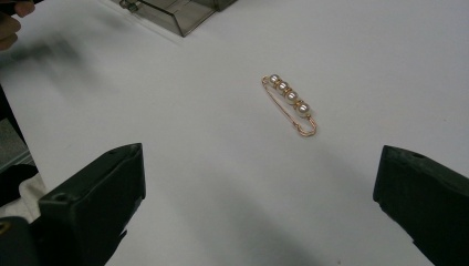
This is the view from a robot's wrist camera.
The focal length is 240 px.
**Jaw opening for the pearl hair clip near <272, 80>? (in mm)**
Around 17 mm.

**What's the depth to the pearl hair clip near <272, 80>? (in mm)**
Around 222 mm.

